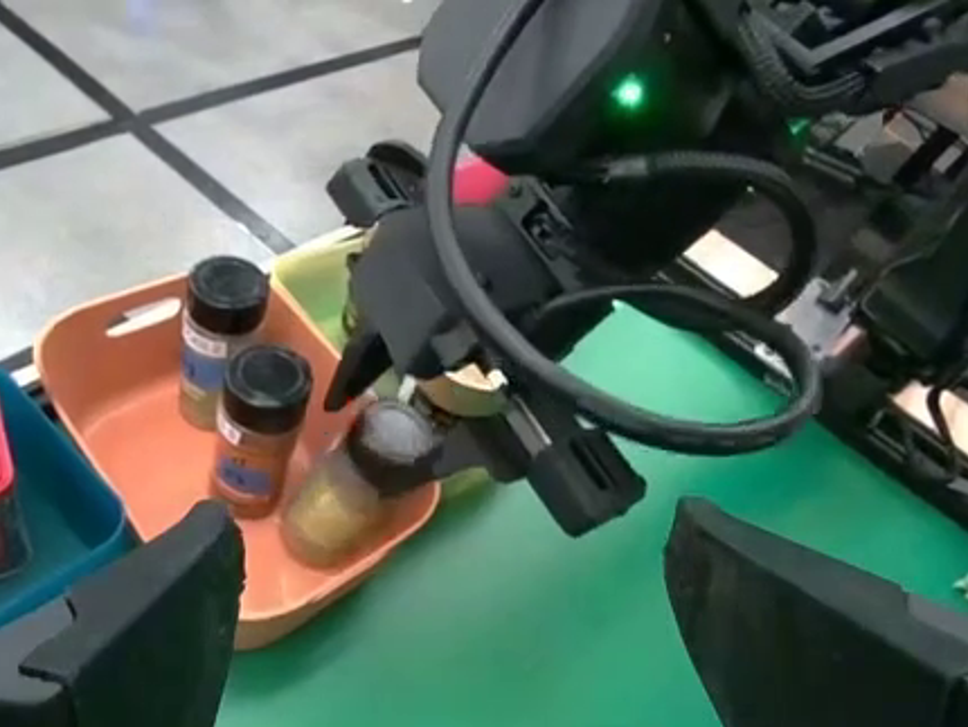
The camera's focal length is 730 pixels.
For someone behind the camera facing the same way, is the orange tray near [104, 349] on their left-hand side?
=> yes
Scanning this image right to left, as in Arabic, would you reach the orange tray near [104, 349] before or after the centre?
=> after
